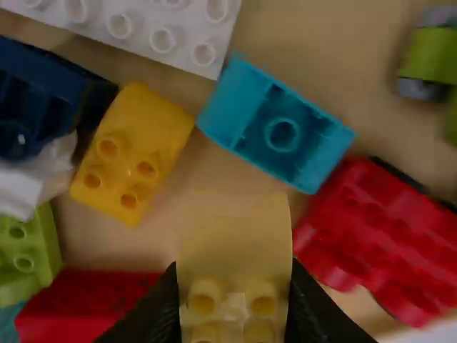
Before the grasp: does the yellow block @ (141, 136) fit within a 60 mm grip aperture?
Yes.
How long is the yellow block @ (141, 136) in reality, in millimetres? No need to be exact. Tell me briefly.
Looks like 56 mm.
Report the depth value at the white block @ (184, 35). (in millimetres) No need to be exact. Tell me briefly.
Estimated at 108 mm.
